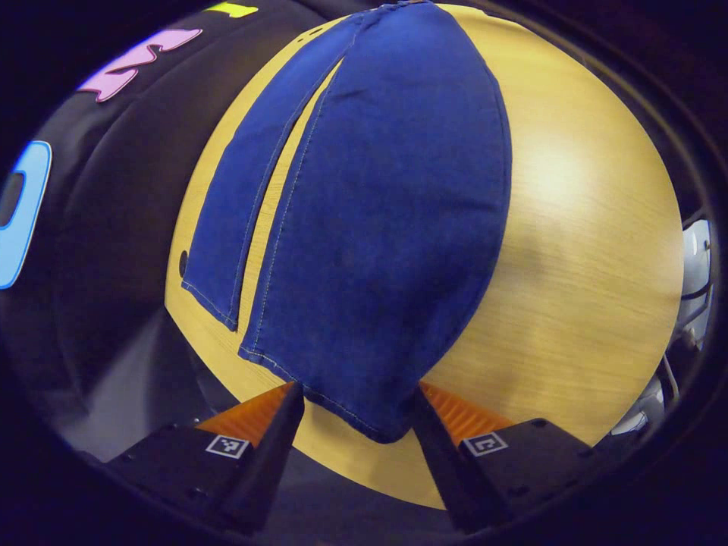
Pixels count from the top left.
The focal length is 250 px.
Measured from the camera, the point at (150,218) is 0.36 m away.
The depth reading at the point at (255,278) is 0.22 m.
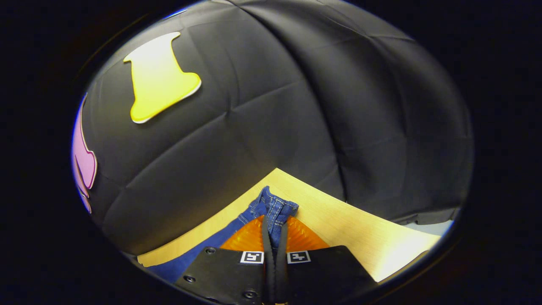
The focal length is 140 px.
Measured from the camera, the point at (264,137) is 0.32 m away.
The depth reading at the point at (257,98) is 0.28 m.
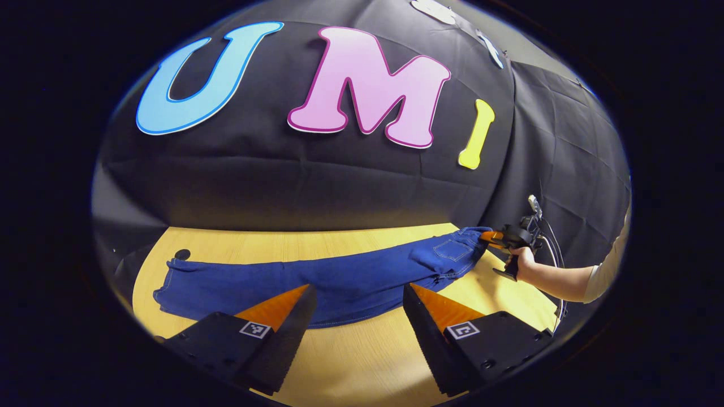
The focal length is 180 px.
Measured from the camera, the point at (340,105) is 0.30 m away.
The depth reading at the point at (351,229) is 0.54 m.
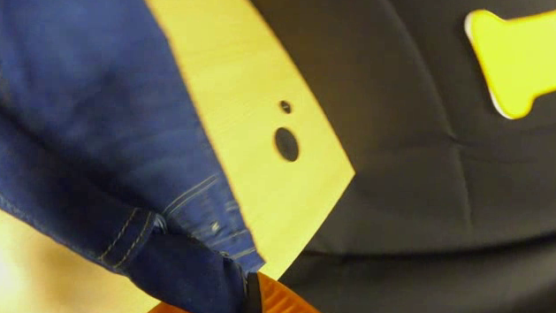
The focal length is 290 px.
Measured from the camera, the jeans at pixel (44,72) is 0.18 m away.
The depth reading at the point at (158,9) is 0.31 m.
